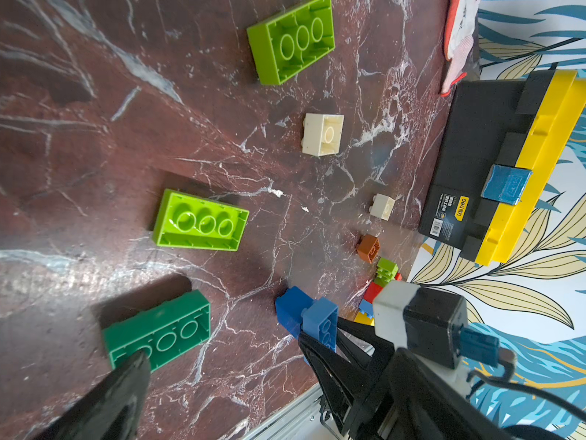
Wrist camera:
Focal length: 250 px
TCP lateral offset to the lime green brick @ (291, 39):
0.5 in right
forward reach from the jaw tips to the lime green brick @ (291, 39):
5.1 in
